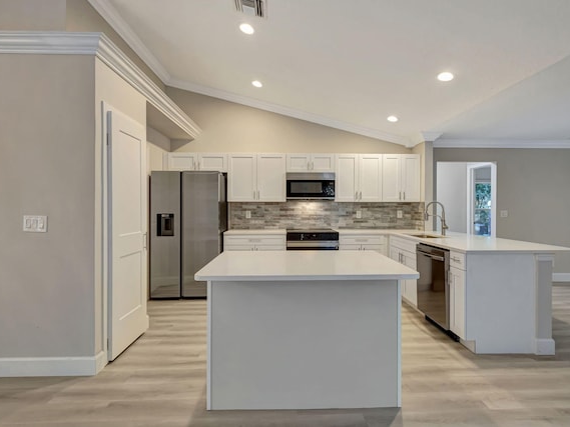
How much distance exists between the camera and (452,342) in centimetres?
299

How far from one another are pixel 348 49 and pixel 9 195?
303 centimetres

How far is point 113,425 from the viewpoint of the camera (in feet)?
6.13

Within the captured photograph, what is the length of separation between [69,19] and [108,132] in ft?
3.22

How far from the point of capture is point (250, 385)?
6.42 ft

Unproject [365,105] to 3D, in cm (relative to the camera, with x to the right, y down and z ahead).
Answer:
(105, -142, 423)

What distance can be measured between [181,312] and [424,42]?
375cm

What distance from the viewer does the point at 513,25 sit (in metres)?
2.19

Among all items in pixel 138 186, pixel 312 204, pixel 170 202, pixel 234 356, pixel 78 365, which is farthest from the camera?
pixel 312 204

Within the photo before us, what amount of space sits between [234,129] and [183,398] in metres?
3.96

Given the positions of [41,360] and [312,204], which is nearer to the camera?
[41,360]

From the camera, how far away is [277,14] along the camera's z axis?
2.73 meters

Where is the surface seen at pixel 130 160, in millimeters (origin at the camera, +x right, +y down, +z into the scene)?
(-1393, -481, 2951)

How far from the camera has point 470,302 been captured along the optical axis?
9.00ft

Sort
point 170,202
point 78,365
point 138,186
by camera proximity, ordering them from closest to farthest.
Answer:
point 78,365 < point 138,186 < point 170,202

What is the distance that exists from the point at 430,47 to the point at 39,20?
3127 millimetres

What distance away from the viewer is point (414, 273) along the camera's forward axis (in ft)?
5.78

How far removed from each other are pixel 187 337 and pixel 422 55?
3374mm

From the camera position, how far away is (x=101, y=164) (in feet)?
8.37

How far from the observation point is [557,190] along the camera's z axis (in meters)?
5.27

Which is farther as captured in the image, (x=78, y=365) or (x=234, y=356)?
(x=78, y=365)

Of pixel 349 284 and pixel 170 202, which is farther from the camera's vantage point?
pixel 170 202

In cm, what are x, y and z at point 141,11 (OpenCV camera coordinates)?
(-141, -199, 321)
